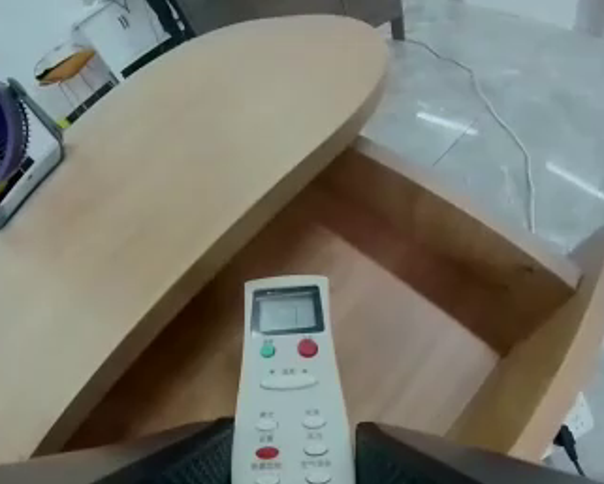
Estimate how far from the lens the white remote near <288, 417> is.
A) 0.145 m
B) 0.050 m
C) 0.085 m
C)

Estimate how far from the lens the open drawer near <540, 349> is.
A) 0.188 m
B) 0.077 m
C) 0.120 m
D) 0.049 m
C)

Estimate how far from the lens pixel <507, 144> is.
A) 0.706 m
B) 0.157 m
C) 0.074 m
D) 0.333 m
A)

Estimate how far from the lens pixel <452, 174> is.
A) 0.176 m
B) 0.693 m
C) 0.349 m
B)

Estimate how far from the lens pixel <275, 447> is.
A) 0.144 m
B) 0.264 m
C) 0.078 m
C)

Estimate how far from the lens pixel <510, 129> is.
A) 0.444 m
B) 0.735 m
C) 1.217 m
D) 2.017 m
B)

